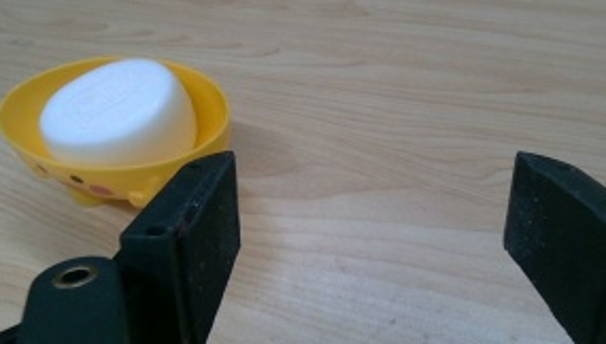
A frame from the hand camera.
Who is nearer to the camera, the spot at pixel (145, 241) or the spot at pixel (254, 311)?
The spot at pixel (145, 241)

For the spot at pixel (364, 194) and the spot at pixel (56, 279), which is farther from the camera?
The spot at pixel (364, 194)

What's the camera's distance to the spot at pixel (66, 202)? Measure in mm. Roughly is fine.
Approximately 263mm

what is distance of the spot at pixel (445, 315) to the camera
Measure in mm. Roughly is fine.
Approximately 183mm

